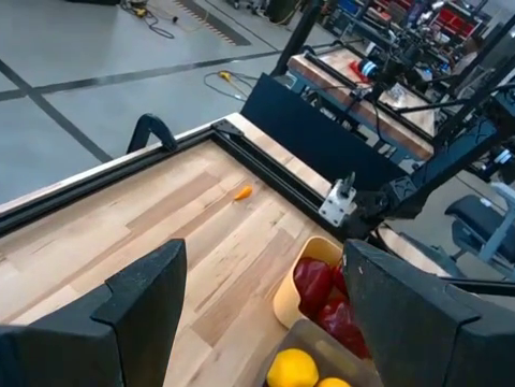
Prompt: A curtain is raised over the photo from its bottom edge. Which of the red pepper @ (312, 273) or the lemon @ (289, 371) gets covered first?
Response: The lemon.

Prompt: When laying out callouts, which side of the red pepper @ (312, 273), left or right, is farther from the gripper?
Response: Right.

